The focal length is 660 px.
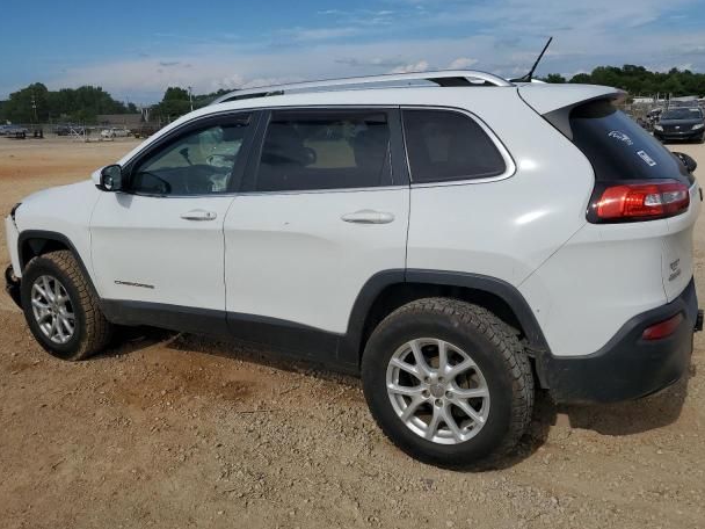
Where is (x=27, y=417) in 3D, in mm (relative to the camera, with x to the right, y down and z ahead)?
(-1916, 898, 3847)

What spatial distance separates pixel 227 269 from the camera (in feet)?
12.1

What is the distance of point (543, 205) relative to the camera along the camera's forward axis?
109 inches

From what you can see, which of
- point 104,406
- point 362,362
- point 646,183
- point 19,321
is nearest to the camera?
point 646,183

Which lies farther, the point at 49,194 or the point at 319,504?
the point at 49,194

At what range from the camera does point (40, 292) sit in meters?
4.63

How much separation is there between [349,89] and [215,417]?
6.55 ft

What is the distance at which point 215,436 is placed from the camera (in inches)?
141

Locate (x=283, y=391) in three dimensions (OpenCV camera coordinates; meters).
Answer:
(-0.43, 0.79, 4.08)

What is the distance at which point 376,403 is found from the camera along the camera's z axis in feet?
10.7

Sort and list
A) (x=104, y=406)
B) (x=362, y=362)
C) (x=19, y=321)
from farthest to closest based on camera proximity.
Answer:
1. (x=19, y=321)
2. (x=104, y=406)
3. (x=362, y=362)

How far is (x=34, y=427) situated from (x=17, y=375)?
0.87 meters

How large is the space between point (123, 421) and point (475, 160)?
2.46 meters

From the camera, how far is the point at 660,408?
370 cm

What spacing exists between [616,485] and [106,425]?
2.71 metres

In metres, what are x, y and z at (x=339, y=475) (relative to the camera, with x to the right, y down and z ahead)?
(-0.07, 1.02, 3.20)

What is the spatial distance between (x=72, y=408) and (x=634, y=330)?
3159 millimetres

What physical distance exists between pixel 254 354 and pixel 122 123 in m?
73.3

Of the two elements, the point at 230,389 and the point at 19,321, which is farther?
the point at 19,321

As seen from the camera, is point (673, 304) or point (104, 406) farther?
point (104, 406)

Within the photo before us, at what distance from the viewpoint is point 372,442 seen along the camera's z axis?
11.4ft

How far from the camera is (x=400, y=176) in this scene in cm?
316

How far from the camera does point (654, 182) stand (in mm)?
2784
